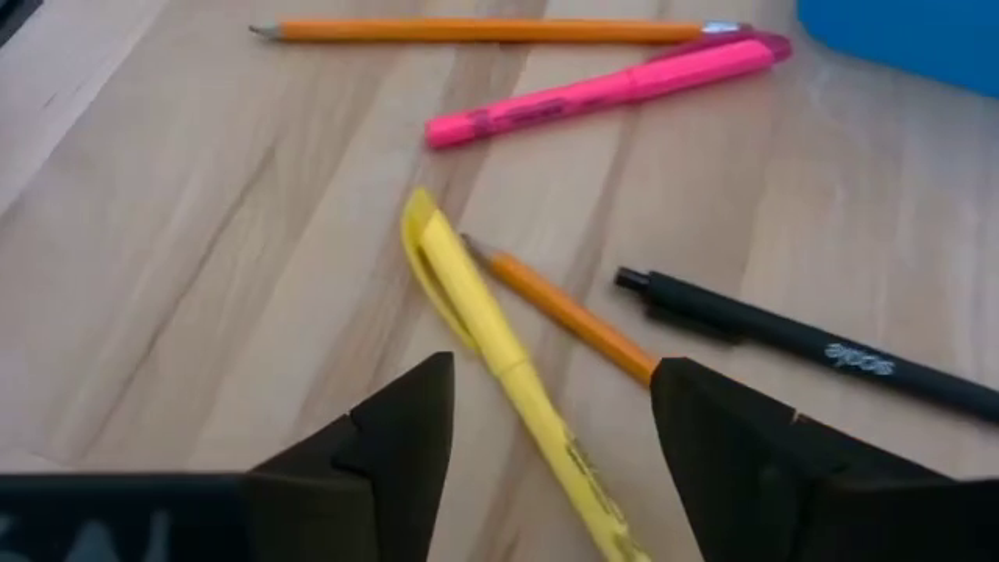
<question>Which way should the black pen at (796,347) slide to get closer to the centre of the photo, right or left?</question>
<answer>left</answer>
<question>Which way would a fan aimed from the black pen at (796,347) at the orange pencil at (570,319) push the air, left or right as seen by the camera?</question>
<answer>left</answer>
